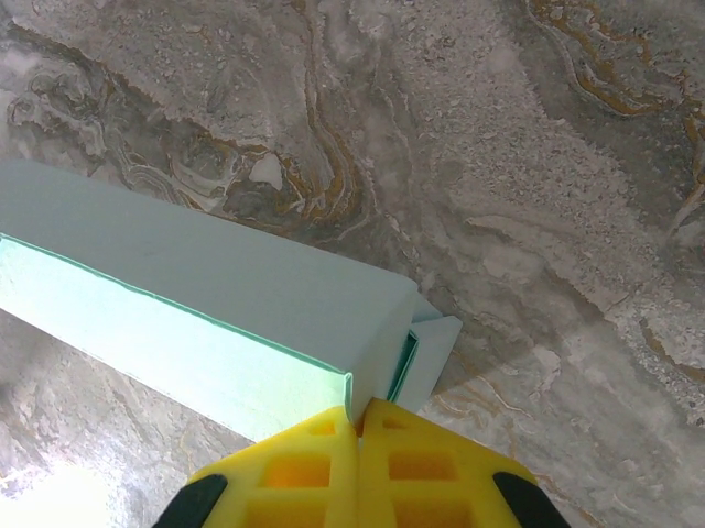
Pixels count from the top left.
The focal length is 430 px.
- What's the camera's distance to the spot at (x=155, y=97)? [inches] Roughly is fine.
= 10
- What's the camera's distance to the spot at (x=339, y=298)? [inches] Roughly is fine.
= 4
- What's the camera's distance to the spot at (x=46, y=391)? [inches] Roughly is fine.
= 11
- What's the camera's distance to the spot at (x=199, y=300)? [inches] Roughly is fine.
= 4
